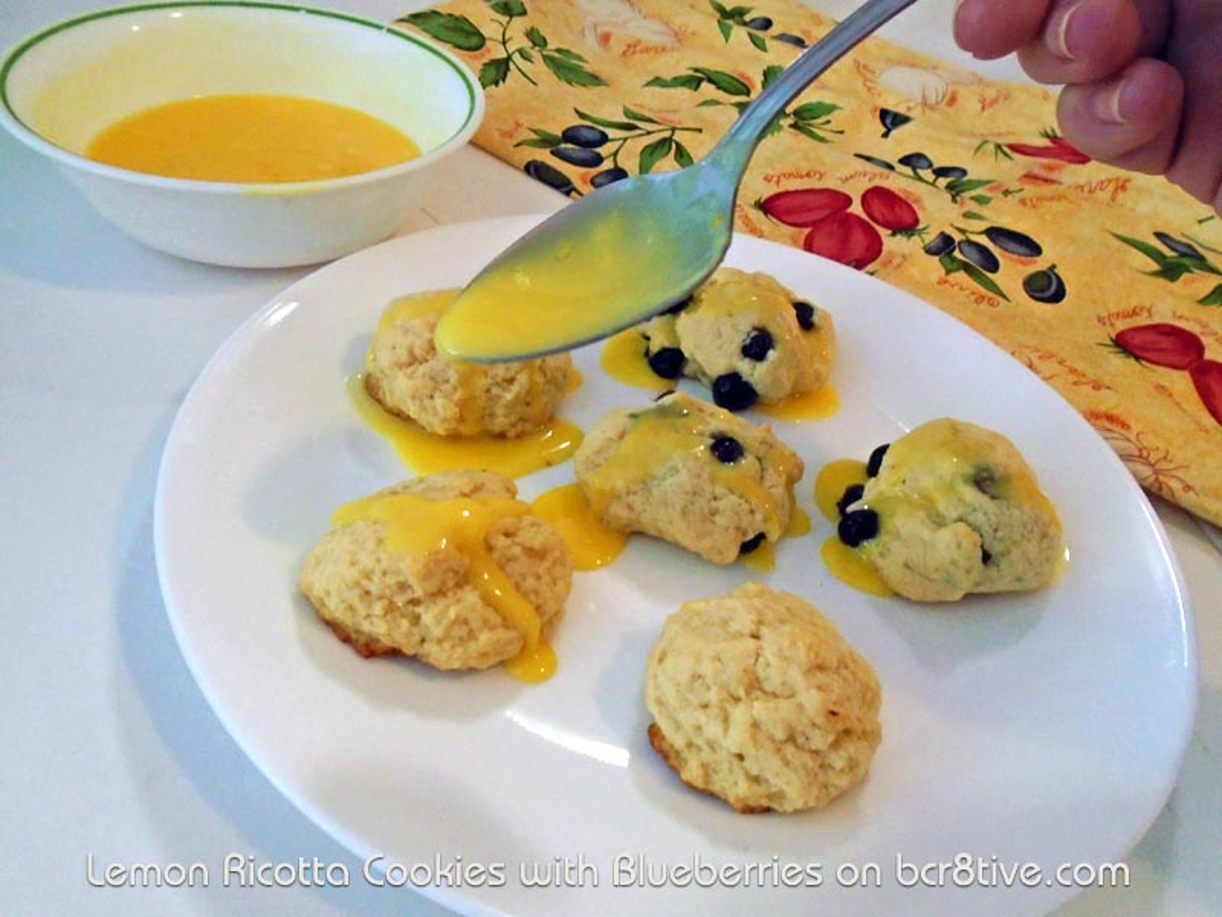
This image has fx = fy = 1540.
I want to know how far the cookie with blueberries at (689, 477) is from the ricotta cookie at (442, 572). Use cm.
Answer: Best guess: 7.6cm.
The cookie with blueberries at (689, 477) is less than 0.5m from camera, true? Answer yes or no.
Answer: yes
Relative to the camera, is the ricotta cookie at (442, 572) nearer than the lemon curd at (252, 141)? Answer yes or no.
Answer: yes
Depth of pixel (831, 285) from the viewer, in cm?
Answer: It's about 48.2cm away.
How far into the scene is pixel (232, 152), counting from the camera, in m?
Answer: The depth is 0.486m.
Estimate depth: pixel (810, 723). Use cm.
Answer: 34.0cm or so.
